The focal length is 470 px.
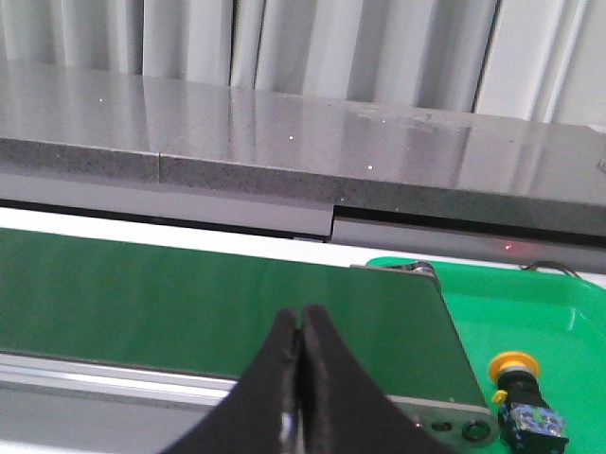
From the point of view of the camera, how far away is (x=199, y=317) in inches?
12.71

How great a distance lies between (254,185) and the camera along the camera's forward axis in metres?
0.575

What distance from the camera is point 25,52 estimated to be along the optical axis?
1148mm

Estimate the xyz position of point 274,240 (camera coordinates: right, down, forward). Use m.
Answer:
(-0.033, 0.032, 0.596)

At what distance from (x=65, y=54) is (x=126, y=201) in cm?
73.3

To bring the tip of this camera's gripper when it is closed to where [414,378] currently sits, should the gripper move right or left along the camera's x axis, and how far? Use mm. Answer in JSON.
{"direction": "right", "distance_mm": 67}

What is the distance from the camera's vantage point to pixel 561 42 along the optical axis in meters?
1.040

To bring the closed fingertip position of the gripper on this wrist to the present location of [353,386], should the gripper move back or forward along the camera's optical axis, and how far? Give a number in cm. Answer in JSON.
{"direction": "back", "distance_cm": 3.7}

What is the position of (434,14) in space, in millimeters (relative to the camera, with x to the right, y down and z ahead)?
(294, -442, 1030)

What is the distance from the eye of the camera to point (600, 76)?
3.494 feet

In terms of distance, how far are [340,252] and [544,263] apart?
0.844 ft

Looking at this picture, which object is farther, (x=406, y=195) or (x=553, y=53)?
(x=553, y=53)

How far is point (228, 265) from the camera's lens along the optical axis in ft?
1.283

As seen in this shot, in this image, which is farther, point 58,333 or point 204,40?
point 204,40

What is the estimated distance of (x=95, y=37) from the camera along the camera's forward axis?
1141 millimetres

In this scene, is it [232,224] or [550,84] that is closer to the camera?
[232,224]

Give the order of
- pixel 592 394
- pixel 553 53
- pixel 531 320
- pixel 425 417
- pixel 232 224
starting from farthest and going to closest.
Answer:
1. pixel 553 53
2. pixel 232 224
3. pixel 531 320
4. pixel 592 394
5. pixel 425 417

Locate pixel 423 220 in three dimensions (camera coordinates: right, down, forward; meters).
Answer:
(0.158, 0.006, 0.596)

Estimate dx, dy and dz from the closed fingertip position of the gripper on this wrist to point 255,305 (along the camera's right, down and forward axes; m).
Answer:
(-0.036, 0.033, 0.226)

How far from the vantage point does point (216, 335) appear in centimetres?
30.7

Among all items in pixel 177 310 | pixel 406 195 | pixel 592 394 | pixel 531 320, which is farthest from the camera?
pixel 406 195

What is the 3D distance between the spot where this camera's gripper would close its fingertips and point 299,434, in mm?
25

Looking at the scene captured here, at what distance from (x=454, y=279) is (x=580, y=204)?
7.59 inches

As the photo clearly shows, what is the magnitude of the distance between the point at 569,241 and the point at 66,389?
1.895 feet

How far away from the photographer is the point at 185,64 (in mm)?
1145

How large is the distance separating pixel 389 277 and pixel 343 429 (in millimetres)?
341

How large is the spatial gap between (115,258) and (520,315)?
40.0cm
